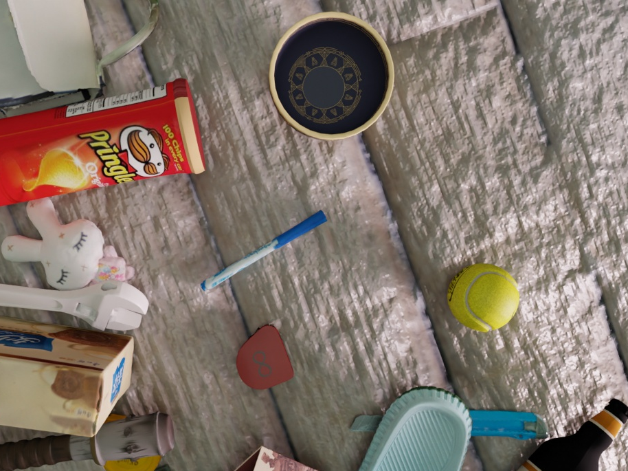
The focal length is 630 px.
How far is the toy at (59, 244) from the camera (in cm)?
60.4
